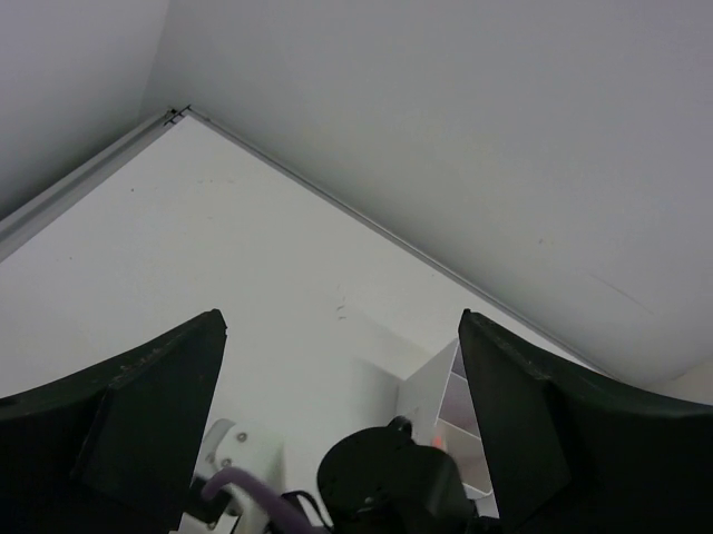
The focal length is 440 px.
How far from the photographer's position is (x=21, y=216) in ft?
1.678

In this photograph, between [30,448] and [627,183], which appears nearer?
[30,448]

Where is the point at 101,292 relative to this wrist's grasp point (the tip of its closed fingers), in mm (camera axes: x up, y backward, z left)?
(-7, -307, 266)

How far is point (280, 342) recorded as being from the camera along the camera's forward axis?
0.533 meters

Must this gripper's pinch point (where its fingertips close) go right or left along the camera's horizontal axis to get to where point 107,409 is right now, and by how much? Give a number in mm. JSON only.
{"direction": "left", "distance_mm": 40}

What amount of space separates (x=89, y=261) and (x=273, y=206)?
283mm

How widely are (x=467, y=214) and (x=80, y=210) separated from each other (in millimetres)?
636

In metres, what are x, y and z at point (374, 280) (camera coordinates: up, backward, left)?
(-0.021, -0.702, -0.023)

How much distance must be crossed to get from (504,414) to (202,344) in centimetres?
8.6

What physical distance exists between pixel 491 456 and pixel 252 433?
0.189m

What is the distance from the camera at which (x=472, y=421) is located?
0.556 metres

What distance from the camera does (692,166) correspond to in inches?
28.16

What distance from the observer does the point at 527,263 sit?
0.894 meters

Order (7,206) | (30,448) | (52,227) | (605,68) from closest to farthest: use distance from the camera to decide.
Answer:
(30,448), (52,227), (7,206), (605,68)

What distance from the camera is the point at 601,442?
64 mm

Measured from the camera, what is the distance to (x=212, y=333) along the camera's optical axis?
137 millimetres

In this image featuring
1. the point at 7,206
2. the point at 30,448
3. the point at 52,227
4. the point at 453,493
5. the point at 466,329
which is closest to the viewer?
the point at 30,448

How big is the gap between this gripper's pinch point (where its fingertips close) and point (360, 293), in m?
0.517

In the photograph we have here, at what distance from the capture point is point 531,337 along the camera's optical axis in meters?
0.899

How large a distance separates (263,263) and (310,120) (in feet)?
1.054

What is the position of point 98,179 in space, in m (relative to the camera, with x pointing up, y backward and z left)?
(0.114, -0.561, 0.340)

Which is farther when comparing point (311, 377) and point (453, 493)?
point (311, 377)

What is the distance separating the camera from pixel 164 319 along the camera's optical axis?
0.474 m

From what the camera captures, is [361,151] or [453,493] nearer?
[453,493]

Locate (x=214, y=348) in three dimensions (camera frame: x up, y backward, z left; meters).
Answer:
(-0.026, -0.139, 0.047)

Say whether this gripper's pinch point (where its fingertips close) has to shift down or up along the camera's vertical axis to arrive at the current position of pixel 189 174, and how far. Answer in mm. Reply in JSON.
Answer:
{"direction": "up", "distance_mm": 155}

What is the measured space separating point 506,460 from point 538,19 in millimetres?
696
